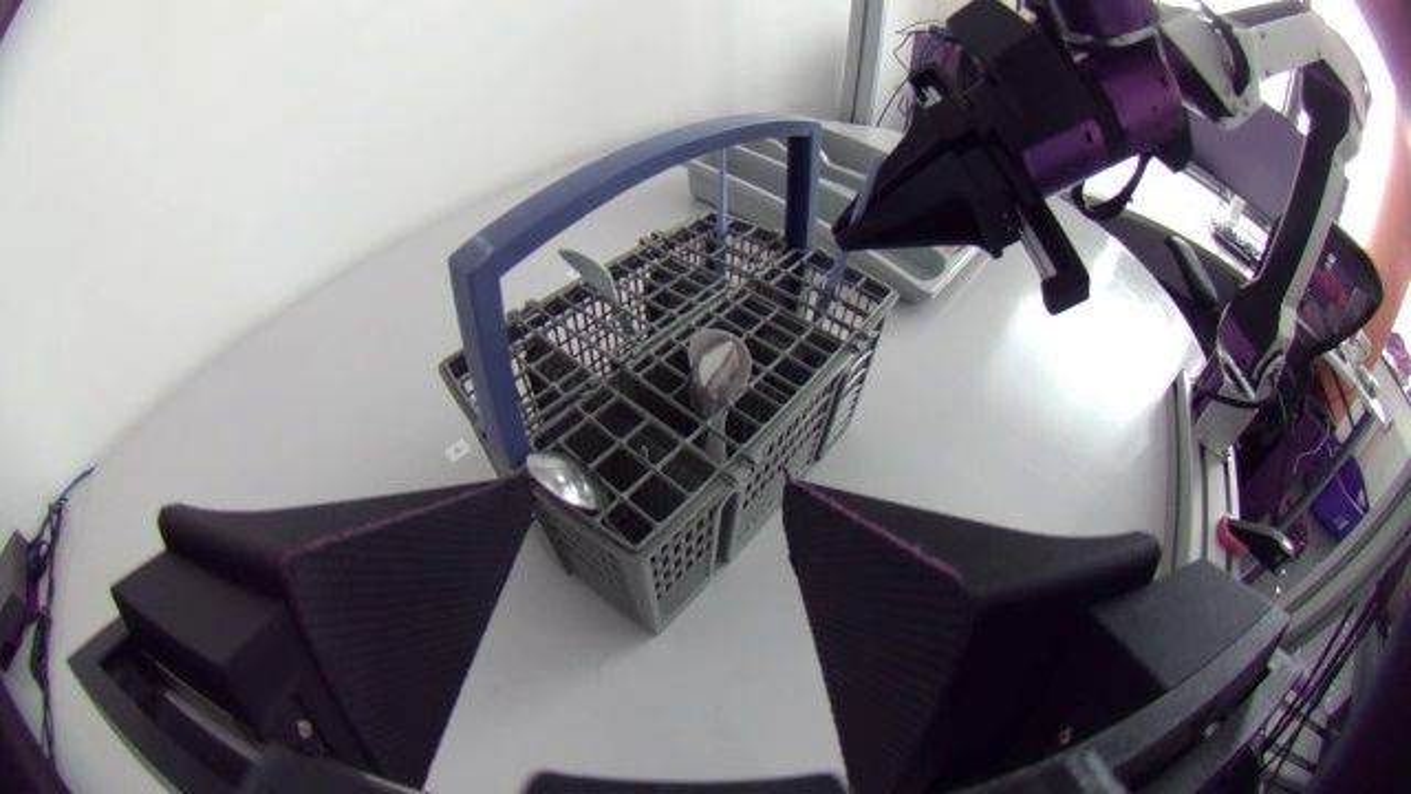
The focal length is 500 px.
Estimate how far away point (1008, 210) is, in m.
0.173
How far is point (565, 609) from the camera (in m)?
0.257
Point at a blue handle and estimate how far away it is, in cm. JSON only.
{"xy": [552, 210], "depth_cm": 15.0}
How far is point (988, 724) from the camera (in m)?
0.036
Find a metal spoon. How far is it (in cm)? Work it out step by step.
Position in the image: (561, 475)
Edge pixels: (533, 452), (600, 506)
Size in pixels = √((600 − 533)² + (506 − 452)²) = 86 px
Real size ≈ 2.9 cm
Depth = focal length × real size ÷ size in pixels = 500 × 2.9 ÷ 86 = 16.9 cm
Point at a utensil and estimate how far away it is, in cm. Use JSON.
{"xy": [717, 351], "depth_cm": 20.0}
